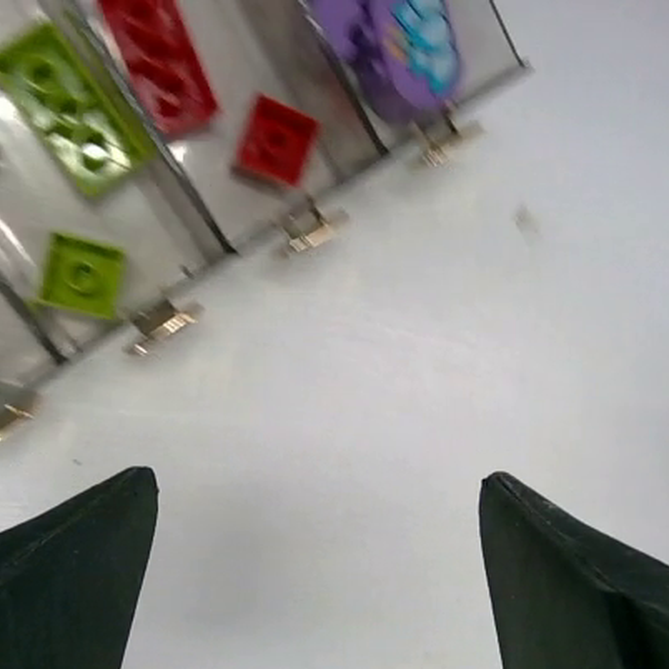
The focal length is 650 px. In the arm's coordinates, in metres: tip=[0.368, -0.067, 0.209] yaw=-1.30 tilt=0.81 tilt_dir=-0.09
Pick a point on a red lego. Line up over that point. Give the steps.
Red lego: at (282, 133)
Going straight down, the gripper lands at: (194, 394)
Offset right in the image ≈ 0.038 m
Offset up in the image ≈ 0.120 m
Image right, in the arm's axes = (cos(yaw), sin(yaw)) = (cos(-1.30), sin(-1.30)) = (0.267, -0.964)
Image up, in the arm's axes = (-sin(yaw), cos(yaw)) = (0.964, 0.267)
Move = offset right × image right + offset up × image up = 0.038 × (0.267, -0.964) + 0.120 × (0.964, 0.267) = (0.126, -0.005) m
Target = tip + move = (0.368, -0.067) + (0.126, -0.005) = (0.494, -0.072) m
Length of the move = √(0.126² + (-0.005)²) = 0.126 m
Already lined up (within 0.02 m)? 0.126 ≥ 0.02, so no
